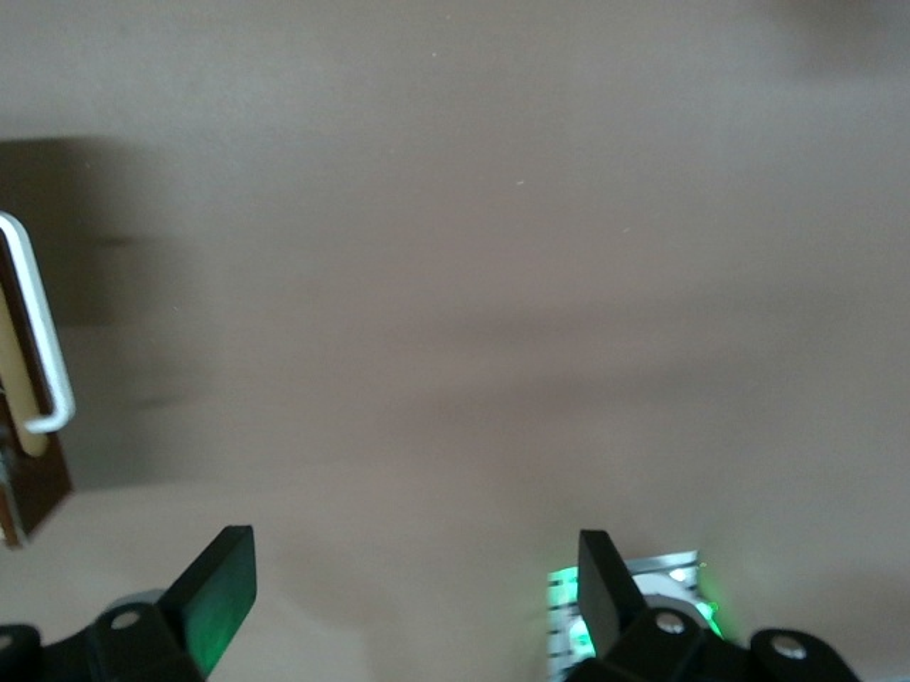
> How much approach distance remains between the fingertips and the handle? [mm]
240 mm
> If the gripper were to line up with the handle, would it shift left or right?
left
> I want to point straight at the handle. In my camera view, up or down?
up
